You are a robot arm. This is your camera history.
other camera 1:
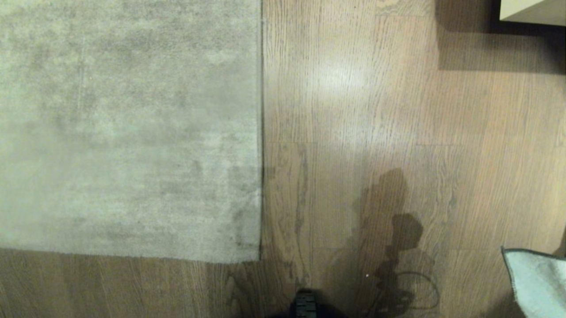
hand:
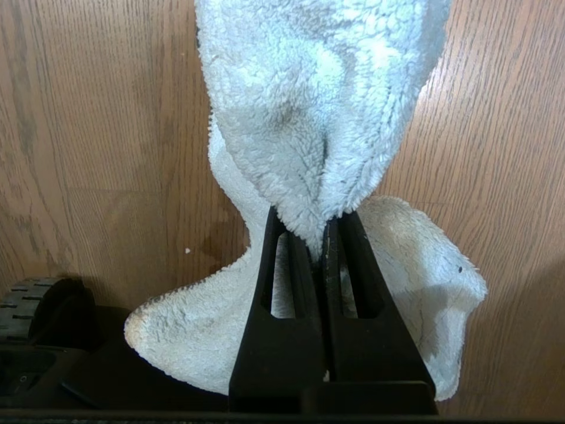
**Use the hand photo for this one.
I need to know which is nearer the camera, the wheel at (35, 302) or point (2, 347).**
point (2, 347)

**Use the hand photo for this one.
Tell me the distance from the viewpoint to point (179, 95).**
45.3 cm

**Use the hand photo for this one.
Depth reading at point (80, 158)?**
48.3 cm

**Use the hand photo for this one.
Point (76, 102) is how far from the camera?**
45.9 cm

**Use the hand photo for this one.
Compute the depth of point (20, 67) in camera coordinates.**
44.5 cm

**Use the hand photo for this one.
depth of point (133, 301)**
55.6 cm

